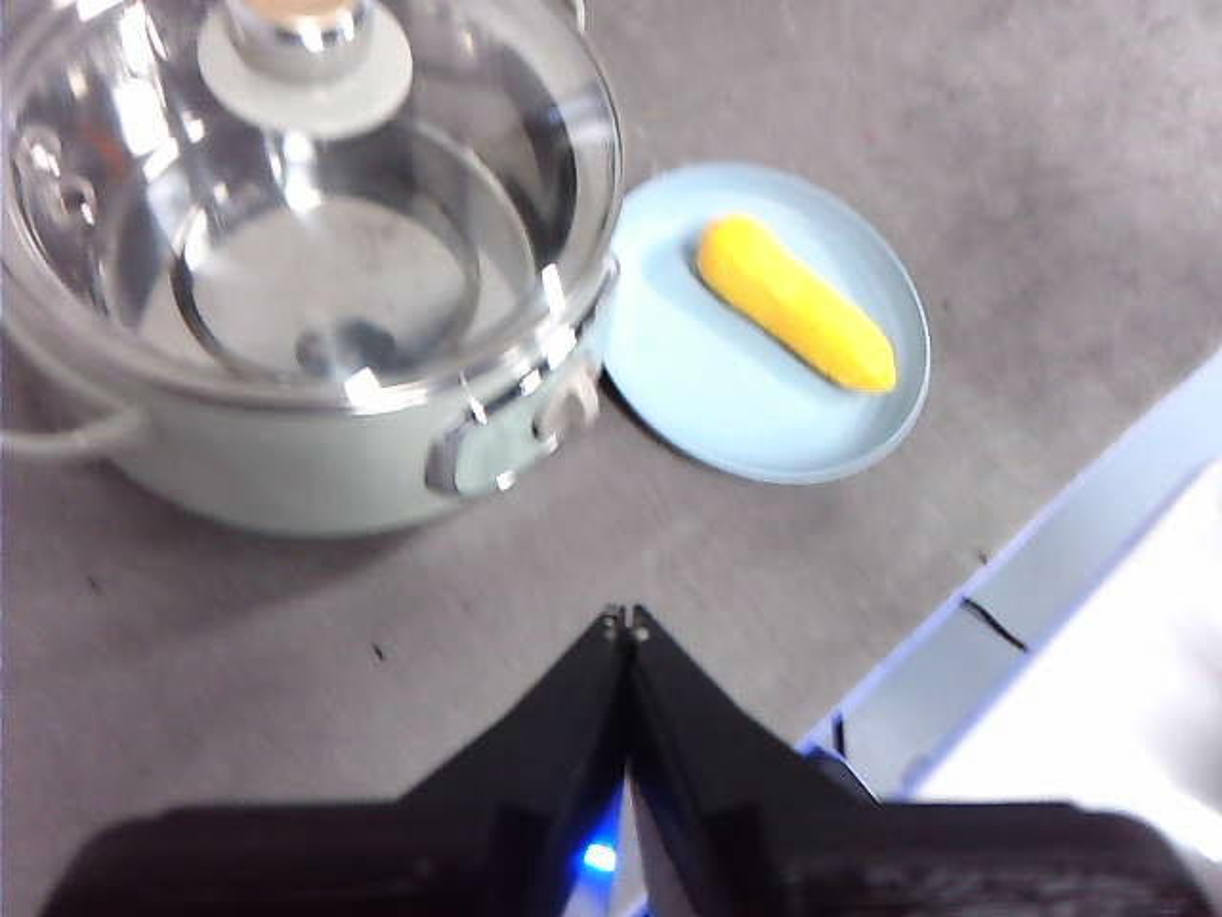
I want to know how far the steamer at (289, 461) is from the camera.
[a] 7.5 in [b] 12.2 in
b
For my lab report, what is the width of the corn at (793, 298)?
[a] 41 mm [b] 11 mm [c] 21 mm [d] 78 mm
a
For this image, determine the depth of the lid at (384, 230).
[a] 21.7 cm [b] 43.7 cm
b
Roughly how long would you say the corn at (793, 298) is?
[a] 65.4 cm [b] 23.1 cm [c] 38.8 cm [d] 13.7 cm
d
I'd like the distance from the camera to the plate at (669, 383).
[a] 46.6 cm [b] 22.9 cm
a
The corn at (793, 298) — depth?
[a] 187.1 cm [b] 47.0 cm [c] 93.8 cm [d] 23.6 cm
b
